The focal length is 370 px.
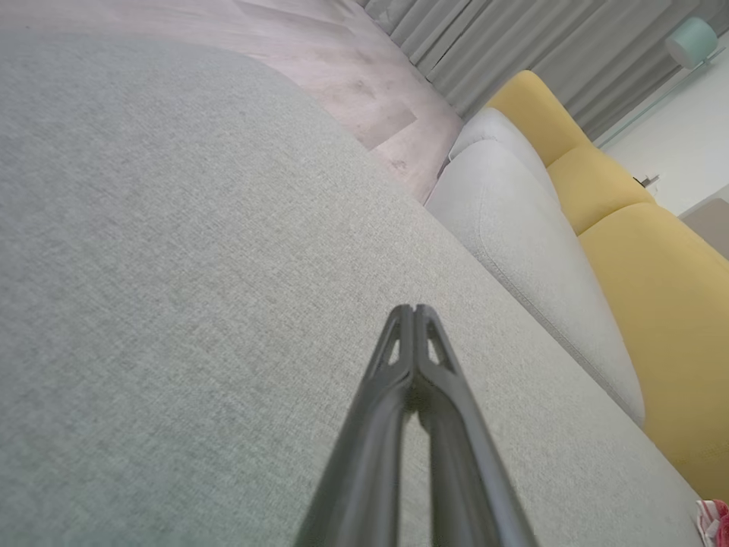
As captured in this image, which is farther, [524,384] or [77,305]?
[524,384]

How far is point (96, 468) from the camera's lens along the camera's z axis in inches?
4.55

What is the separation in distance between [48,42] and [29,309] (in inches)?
6.72

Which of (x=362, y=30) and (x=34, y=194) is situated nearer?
(x=34, y=194)

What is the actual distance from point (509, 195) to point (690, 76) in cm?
288.5

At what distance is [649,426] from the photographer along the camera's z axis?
2.253 feet

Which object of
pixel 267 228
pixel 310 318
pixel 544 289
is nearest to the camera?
pixel 310 318

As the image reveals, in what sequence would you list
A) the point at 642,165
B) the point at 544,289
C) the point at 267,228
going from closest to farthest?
the point at 267,228 → the point at 544,289 → the point at 642,165

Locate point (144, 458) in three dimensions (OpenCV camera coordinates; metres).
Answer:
(-0.070, 0.059, 0.123)

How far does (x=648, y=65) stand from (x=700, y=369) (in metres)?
3.171

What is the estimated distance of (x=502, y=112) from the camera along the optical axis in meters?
2.494

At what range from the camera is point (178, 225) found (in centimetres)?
18.3

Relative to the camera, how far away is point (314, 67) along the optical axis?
1.529m

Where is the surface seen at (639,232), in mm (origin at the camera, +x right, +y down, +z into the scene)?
(976, -151, 1205)

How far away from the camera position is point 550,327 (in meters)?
0.605

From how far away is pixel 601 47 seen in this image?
2.760 metres

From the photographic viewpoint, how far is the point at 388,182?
386 mm

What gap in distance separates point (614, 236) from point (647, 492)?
124.2cm

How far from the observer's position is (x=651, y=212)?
4.137 ft

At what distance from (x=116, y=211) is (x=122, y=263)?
0.089ft

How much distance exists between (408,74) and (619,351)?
271.0 centimetres

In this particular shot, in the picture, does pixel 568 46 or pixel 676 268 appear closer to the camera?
pixel 676 268

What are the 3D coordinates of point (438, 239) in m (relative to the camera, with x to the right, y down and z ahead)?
(0.075, -0.034, 0.369)
